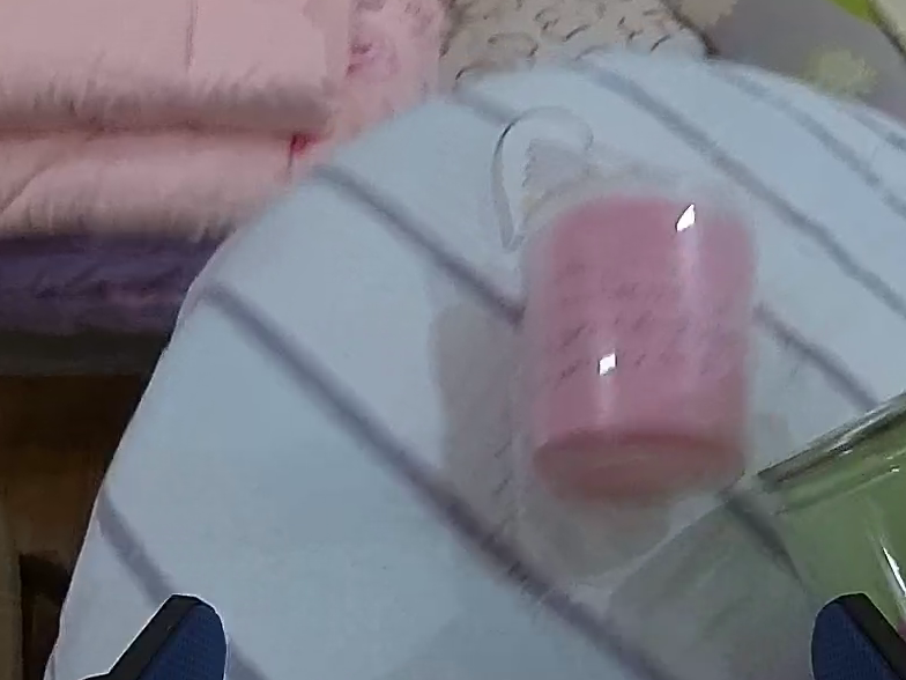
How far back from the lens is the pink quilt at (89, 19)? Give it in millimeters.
484 millimeters.
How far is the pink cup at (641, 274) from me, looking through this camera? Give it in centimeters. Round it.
17 centimeters.
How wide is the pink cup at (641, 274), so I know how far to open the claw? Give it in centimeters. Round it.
6 centimeters.
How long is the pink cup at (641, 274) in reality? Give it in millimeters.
81 millimeters.
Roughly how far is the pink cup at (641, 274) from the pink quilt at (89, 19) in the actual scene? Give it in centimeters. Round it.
60 centimeters.
